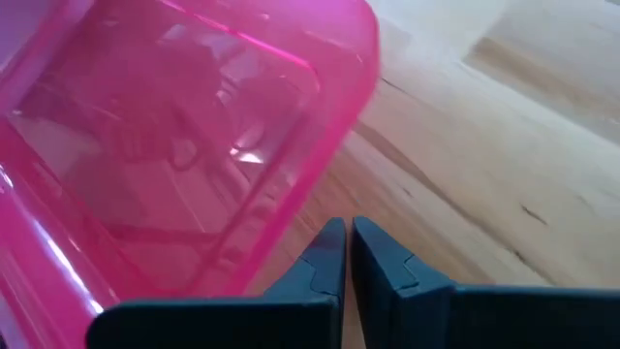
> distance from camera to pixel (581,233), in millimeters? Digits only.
79
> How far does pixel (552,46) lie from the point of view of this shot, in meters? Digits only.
0.093
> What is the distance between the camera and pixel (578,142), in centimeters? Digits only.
8.4
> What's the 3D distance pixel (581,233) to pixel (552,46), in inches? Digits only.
2.2
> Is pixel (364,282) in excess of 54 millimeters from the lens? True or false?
true
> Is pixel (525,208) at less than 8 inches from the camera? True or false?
true
